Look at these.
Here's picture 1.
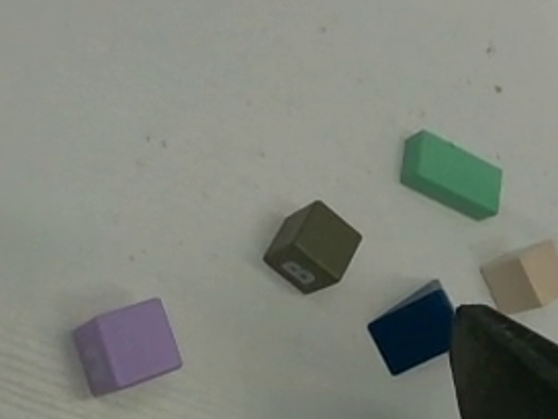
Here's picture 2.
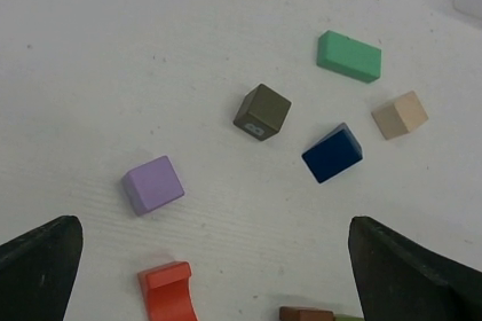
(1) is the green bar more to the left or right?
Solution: right
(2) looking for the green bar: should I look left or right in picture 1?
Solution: right
